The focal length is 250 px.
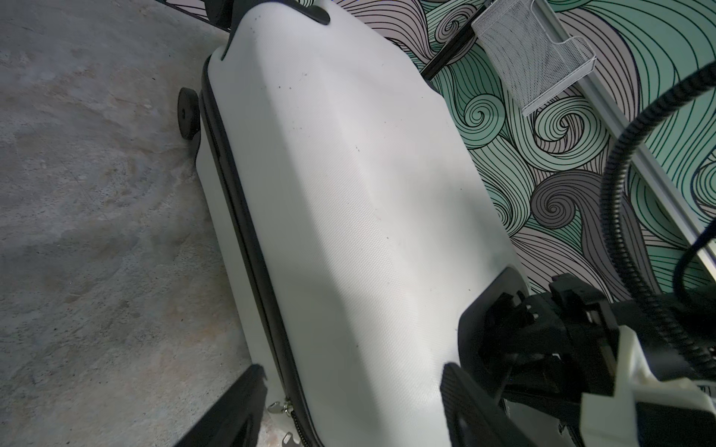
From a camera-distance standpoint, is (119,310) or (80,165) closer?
(119,310)

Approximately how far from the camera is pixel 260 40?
164 mm

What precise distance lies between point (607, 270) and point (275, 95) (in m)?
0.796

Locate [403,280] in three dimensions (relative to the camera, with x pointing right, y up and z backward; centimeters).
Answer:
(2.8, -2.9, -14.2)

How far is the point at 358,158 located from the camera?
15.6cm

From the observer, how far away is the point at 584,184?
1.935 feet

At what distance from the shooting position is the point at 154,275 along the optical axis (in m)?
0.245

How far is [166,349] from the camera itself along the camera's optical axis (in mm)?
228

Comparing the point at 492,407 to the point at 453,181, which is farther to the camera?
the point at 453,181

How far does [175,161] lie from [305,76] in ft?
0.754

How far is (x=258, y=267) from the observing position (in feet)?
0.570

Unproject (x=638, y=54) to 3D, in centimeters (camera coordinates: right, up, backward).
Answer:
(57.9, 32.8, -50.9)

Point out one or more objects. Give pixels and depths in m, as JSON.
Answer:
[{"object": "zippers", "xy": [247, 217], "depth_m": 0.176}]

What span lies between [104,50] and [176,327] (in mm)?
324

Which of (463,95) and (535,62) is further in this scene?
(463,95)

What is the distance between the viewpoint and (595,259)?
0.598 m

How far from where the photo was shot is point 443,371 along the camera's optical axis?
90 mm

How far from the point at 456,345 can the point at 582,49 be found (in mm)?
685
